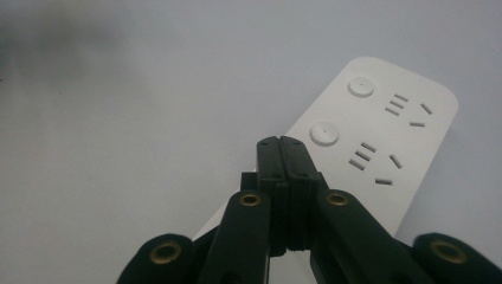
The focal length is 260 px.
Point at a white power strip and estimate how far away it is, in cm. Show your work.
Location: (379, 127)
Endpoints: (326, 89), (428, 168)
Apparent span = √((428 − 326)² + (168 − 89)²) = 129 px
True span ≈ 6.8 cm
Distance from the camera = focal length × true span / apparent span = 260 × 6.8 / 129 = 13.7 cm
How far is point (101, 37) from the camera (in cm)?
25.2
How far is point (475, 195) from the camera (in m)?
0.150
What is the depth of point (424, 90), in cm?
15.2
